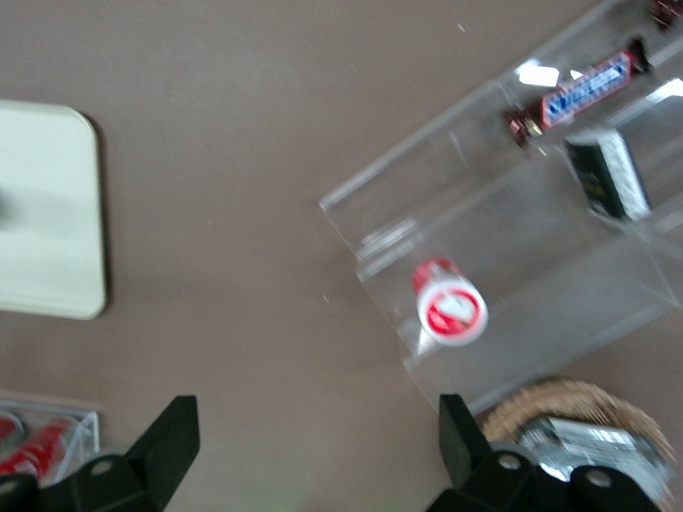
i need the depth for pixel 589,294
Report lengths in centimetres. 50.3
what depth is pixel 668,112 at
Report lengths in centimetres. 43.7
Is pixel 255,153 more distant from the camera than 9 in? Yes.
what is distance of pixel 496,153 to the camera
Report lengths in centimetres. 46.8
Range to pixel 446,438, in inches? 5.0
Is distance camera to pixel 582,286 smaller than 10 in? No.
